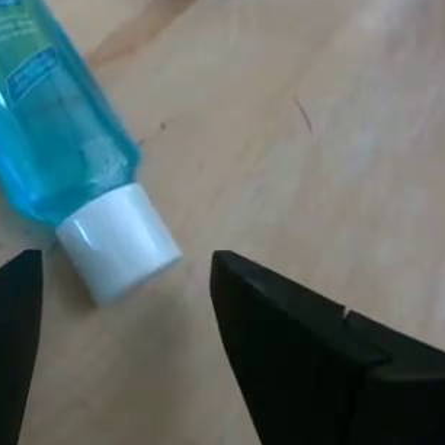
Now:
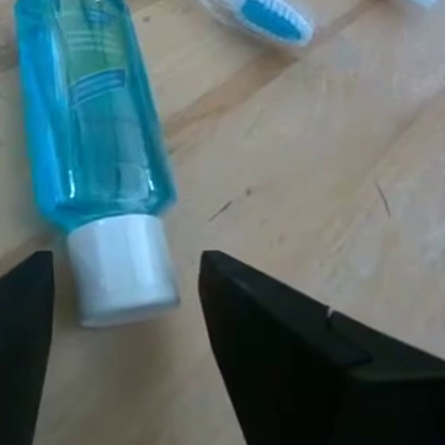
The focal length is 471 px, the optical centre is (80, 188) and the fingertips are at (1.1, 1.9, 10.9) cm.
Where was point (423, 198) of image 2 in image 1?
[345, 111]
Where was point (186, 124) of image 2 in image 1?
[94, 67]
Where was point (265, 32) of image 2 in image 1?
out of view
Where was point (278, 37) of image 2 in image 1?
out of view
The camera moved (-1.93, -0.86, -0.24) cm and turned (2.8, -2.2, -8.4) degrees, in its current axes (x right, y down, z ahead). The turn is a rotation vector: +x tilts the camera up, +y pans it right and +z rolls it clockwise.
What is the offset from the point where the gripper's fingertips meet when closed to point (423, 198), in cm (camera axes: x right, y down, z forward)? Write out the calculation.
Match in image 1: (345, 111)
Lens distortion: small
With the camera's turn undone = (345, 111) rotated by (-2.8, 2.2, 8.4) degrees = (375, 174)
Disparity in x = 375 − 423 = -48 px
Pixels from centre = 375 − 80 = 295 px
Depth = (focal length × move right − pixels from centre × move ahead) / disparity = (471 × (-1.93) − 295 × (-0.24)) / (-48) = (-909.03 − (-70.8)) / (-48) = -838.23 / (-48) = 17.5 cm
Right of the camera ≈ 12.9 cm
Down from the camera ≈ 0.4 cm
From the fingertips = (right, down, depth) − fingertips = (12.9, 0.4, 17.5) − (1.1, 1.9, 10.9) = (11.8, -1.5, 6.6) cm
Would the fingertips close on that exact spot? no
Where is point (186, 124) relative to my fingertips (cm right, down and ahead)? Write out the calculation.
Match in image 1: (94, 67)
Lens distortion: small
With the camera's turn undone = (94, 67) rotated by (-2.8, 2.2, 8.4) degrees = (128, 96)
Disparity in x = 128 − 186 = -58 px
Pixels from centre = 128 − 80 = 48 px
Depth = (focal length × move right − pixels from centre × move ahead) / disparity = (471 × (-1.93) − 48 × (-0.24)) / (-58) = (-909.03 − (-11.52)) / (-58) = -897.51 / (-58) = 15.5 cm
Right of the camera = (x − centre x) × depth / focal length = (186 − 80) × 15.5 / 471 = 3.5 cm
Down from the camera = (y − centre y) × depth / focal length = (124 − 188) × 15.5 / 471 = -2.1 cm
From the fingertips = (right, down, depth) − fingertips = (3.5, -2.1, 15.5) − (1.1, 1.9, 10.9) = (2.4, -4.0, 4.6) cm
Would the fingertips close on that exact spot? no
